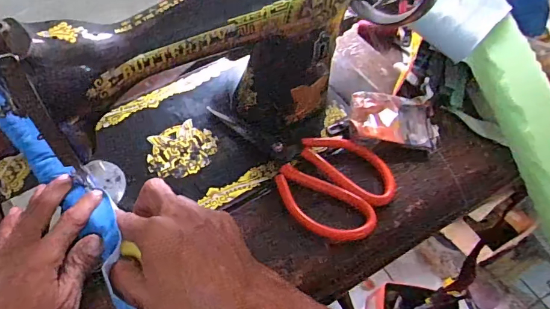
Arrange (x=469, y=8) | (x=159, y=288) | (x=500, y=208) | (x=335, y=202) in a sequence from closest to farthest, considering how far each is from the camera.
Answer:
(x=159, y=288)
(x=335, y=202)
(x=469, y=8)
(x=500, y=208)

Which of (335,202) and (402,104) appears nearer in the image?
(335,202)

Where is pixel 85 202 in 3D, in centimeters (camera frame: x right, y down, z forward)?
(-17.5, 4.4, 36.4)

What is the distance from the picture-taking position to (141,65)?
0.29 meters

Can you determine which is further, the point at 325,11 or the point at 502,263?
the point at 502,263

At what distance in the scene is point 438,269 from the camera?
114.2 cm

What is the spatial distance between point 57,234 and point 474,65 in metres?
0.44

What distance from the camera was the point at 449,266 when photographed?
1099mm

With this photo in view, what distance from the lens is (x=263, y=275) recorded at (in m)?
0.31

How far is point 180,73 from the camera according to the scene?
49.2 cm

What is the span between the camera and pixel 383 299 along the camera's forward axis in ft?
3.19

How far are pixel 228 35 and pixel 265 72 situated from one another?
11.1 cm

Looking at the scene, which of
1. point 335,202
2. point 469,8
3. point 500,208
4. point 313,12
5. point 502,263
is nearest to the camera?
point 313,12

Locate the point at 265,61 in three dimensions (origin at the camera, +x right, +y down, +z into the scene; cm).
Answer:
(-1.1, -9.4, 41.9)

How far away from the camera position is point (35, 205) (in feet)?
1.15

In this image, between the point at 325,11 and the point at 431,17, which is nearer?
the point at 325,11

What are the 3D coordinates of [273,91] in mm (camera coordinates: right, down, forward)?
(-4, -64, 427)

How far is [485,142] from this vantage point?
1.558ft

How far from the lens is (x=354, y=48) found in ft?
1.77

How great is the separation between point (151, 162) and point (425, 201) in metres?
0.27

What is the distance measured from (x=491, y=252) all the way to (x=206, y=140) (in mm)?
940

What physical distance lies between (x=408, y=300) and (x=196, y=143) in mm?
758

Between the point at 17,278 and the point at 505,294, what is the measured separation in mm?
1064
